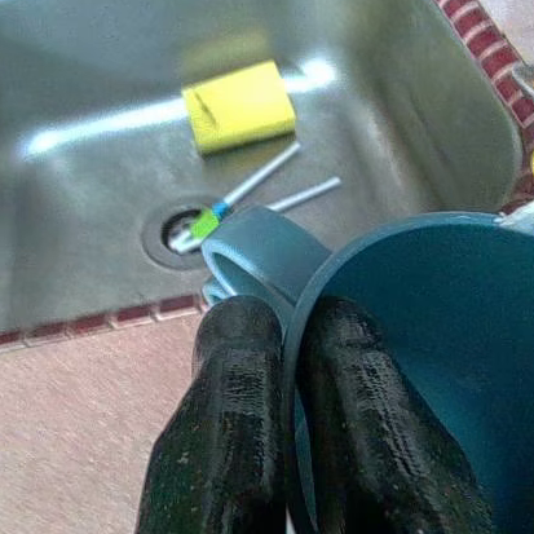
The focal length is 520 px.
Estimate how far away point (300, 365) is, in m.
0.08
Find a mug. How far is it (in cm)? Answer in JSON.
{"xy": [523, 336], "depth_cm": 9.8}
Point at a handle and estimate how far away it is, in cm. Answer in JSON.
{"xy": [261, 256], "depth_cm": 9.5}
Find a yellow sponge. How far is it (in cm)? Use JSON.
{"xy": [238, 107], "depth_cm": 48.2}
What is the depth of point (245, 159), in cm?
48.8
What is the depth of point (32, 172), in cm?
49.6
